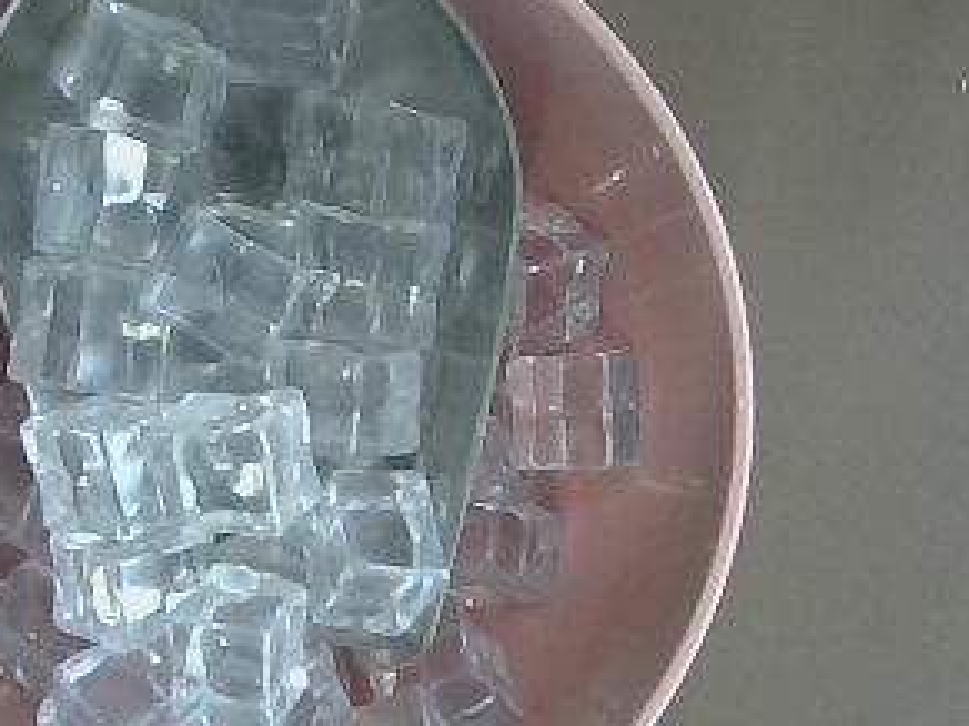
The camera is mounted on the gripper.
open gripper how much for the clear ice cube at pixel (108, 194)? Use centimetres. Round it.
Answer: 3cm
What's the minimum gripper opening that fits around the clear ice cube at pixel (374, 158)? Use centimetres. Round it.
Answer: 2cm
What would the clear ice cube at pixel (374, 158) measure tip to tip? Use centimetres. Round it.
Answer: 3cm
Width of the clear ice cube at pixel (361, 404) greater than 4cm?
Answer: Nope
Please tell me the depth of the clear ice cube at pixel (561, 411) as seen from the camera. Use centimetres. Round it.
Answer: 32cm
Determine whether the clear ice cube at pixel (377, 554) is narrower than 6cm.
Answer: Yep
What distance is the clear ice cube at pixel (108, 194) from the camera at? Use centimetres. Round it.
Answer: 28cm
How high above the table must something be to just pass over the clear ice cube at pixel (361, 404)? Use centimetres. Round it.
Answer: 9cm
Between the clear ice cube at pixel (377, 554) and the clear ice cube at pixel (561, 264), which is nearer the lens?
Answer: The clear ice cube at pixel (377, 554)
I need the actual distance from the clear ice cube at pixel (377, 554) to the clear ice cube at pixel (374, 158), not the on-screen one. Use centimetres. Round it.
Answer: 7cm
